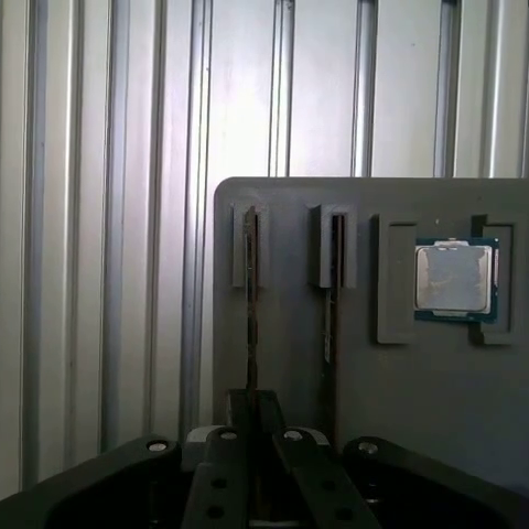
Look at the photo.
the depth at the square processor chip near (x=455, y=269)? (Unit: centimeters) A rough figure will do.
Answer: The camera is 19 cm from the square processor chip near (x=455, y=269).
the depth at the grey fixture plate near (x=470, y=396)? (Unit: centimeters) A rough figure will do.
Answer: The camera is 20 cm from the grey fixture plate near (x=470, y=396).
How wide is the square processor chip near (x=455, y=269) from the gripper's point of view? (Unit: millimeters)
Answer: Best guess: 33 mm.
